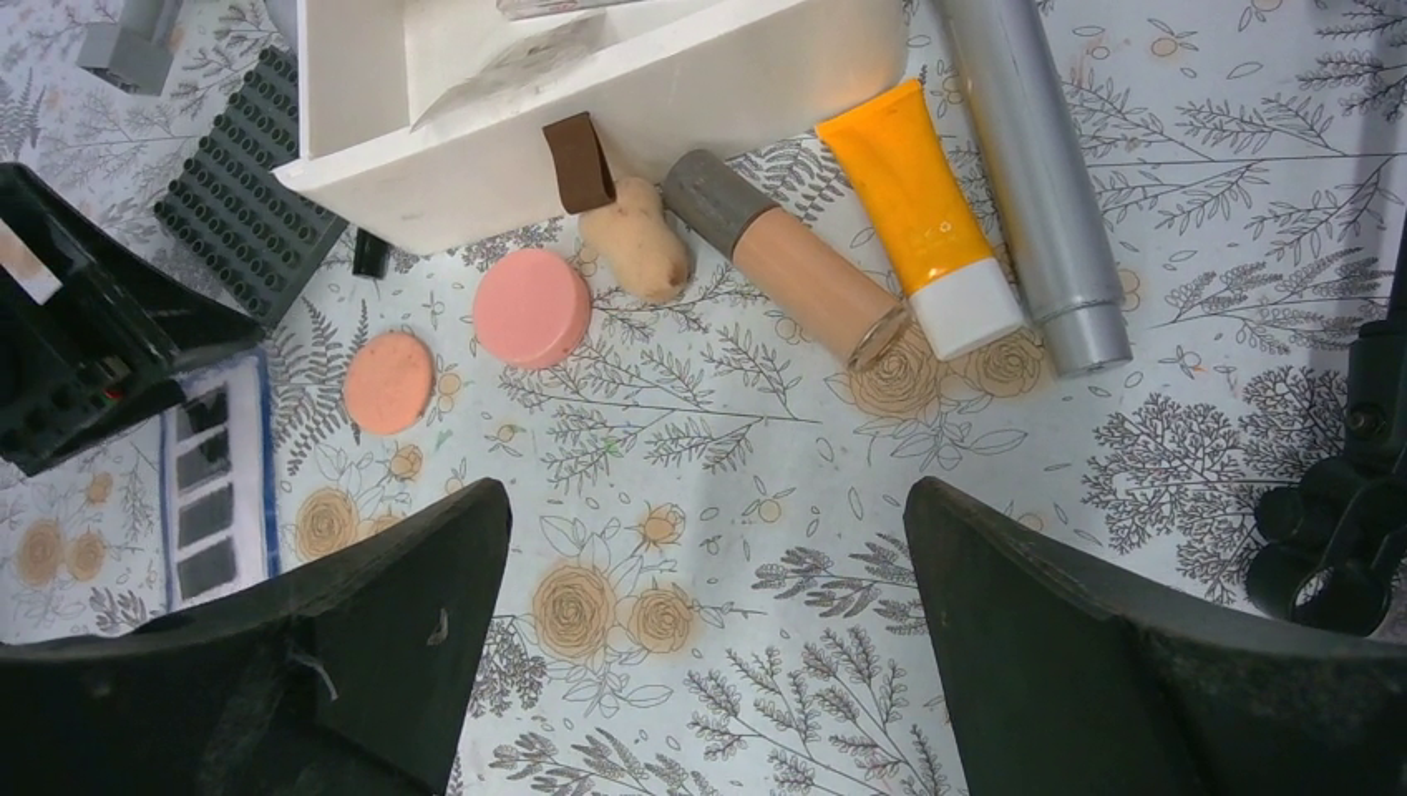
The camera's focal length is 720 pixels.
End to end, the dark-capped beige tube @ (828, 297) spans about five inches.
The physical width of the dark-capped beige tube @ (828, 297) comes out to one inch.
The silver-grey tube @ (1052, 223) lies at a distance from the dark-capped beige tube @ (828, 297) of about three inches.
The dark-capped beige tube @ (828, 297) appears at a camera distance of eleven inches.
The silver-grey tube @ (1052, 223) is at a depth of ten inches.
